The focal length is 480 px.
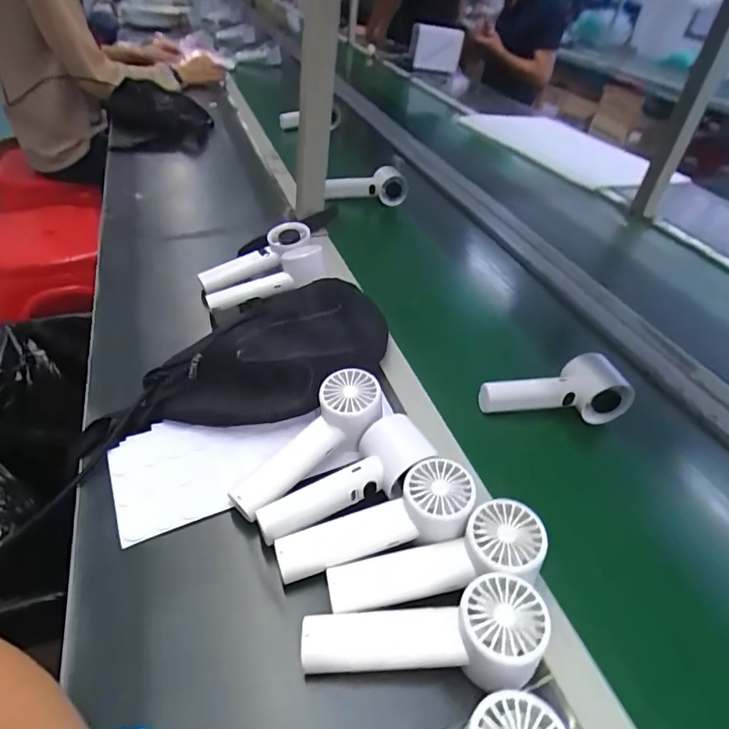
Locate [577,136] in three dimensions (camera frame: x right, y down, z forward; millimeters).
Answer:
(619, -660, 1401)

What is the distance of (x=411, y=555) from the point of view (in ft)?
1.18

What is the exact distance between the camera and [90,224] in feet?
4.28

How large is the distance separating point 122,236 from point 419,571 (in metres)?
0.73

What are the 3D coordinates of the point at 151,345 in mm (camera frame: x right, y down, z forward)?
(-319, -29, 723)

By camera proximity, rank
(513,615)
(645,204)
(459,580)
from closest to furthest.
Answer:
(513,615)
(459,580)
(645,204)

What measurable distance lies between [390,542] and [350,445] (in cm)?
9.8

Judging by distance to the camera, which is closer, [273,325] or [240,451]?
[240,451]

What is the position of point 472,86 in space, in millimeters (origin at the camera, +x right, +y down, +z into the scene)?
(481, -1238, 2151)

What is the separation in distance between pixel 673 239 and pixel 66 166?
164.8cm

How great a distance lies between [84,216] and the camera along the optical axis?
1.34 meters

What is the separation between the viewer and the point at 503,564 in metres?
0.32

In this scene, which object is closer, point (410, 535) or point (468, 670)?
point (468, 670)

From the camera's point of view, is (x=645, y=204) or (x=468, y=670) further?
(x=645, y=204)

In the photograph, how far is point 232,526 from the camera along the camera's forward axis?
1.291 feet

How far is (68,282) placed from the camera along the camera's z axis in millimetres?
1227

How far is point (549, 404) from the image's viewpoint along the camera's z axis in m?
0.51

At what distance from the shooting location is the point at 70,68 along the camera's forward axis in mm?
1250

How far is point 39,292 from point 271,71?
991mm

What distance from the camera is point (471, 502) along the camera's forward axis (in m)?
0.36

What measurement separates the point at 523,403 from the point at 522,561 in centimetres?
20.9

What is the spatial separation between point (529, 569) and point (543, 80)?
7.909 feet

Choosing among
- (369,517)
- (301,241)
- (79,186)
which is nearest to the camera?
(369,517)
